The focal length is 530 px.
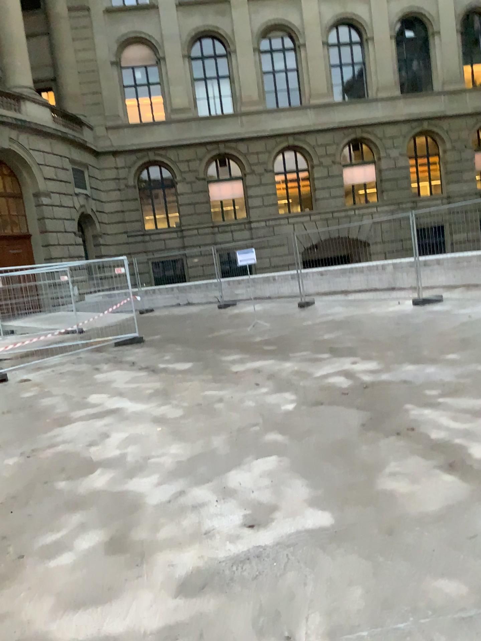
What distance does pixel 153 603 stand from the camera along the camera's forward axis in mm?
2330

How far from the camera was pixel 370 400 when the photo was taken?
495cm

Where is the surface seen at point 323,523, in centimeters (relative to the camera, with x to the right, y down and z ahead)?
(45, 112, 283)

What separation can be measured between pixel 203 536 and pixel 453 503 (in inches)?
53.5

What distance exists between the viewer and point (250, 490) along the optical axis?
133 inches

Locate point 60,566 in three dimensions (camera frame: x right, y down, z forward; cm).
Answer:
(-93, 131, 275)

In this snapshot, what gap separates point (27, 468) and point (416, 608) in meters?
3.36

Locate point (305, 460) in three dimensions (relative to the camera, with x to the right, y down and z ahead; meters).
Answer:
(0.47, 1.04, 3.76)

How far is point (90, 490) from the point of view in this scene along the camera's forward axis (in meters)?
3.73

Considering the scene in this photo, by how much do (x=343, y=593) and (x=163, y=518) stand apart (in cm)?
128

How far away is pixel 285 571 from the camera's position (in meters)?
2.44

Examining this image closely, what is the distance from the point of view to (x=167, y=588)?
243 cm

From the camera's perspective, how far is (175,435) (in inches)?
188

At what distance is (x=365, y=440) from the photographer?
399cm

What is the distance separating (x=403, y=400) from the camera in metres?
4.78
